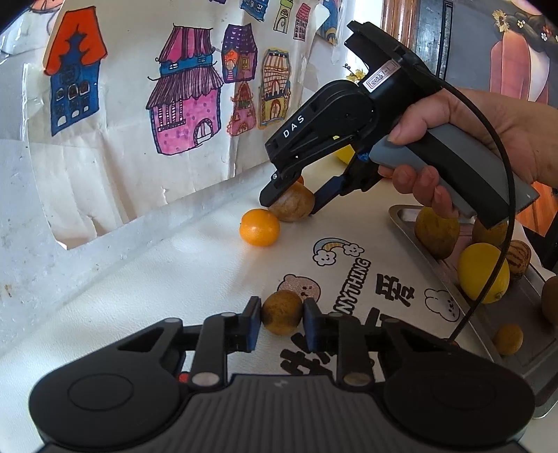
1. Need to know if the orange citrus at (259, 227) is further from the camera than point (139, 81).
Yes
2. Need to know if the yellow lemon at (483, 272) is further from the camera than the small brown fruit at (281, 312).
Yes
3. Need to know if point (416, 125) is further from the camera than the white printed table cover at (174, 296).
No
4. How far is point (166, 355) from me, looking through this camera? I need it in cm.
7.0 centimetres
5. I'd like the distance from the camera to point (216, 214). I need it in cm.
26.6 centimetres
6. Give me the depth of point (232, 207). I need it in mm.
282 millimetres
